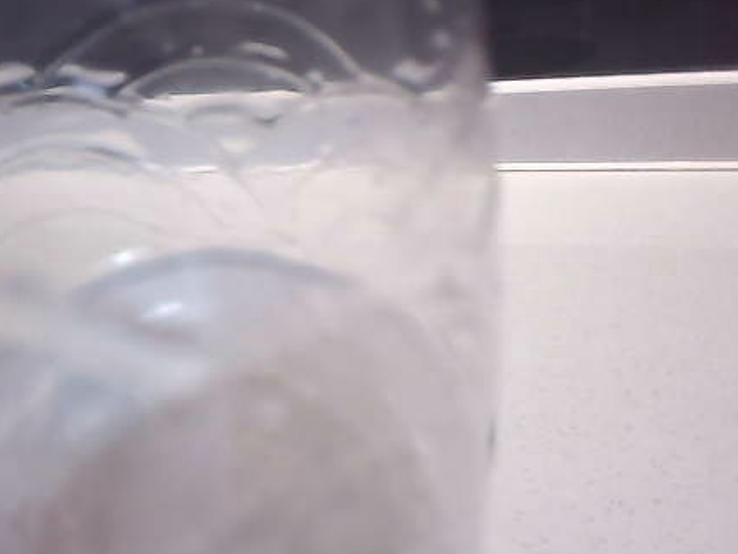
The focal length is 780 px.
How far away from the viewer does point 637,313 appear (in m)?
0.351

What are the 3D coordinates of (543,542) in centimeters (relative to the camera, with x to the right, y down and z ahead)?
(5.0, 7.7, 22.9)

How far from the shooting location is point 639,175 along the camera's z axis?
20.47 inches

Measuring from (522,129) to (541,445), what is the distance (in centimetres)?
31.1

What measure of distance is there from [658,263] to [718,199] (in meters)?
0.103

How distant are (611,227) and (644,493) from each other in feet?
0.735

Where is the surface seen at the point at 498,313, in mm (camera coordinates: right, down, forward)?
(59, 16, 360)

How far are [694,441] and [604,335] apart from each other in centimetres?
7.6

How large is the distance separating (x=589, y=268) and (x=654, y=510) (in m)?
0.175

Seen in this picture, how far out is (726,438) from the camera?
0.267m

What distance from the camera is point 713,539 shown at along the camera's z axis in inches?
8.87

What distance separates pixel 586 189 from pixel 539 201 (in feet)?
0.117

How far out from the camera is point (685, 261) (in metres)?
0.395

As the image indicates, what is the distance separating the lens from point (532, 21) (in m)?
0.519

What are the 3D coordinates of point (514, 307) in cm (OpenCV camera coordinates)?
(6.6, 1.4, 36.2)

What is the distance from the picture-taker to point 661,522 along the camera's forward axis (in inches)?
9.18

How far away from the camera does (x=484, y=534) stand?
233 millimetres

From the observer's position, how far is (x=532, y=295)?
1.220 feet
